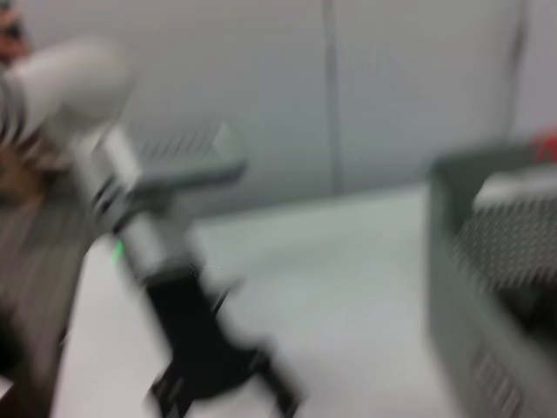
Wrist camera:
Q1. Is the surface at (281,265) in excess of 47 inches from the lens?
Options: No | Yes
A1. No

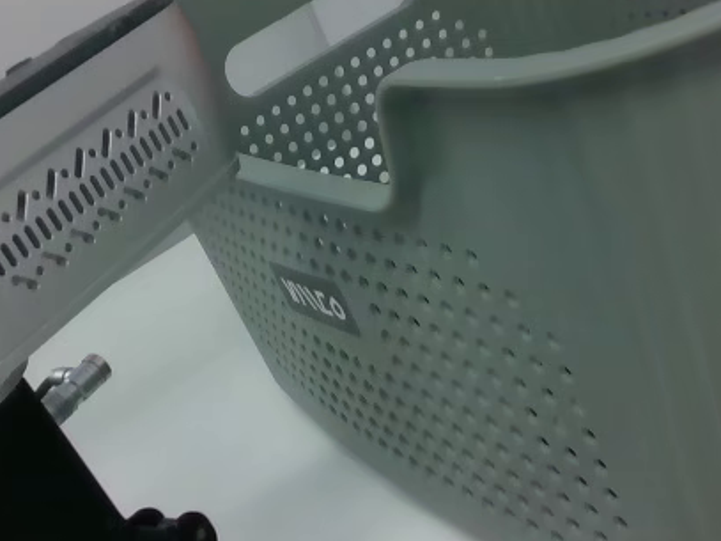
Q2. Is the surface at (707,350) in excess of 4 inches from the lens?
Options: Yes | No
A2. Yes

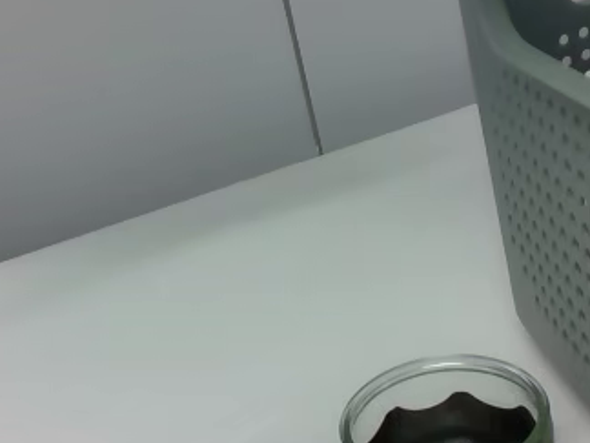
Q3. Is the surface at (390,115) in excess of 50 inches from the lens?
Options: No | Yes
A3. No

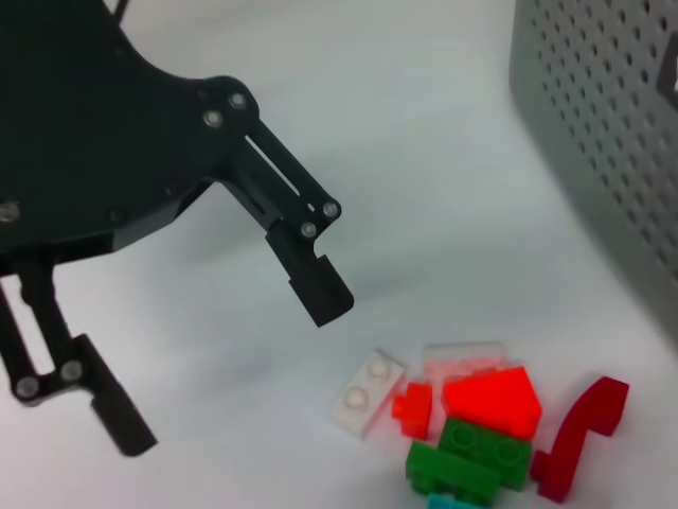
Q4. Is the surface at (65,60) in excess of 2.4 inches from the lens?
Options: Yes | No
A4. Yes

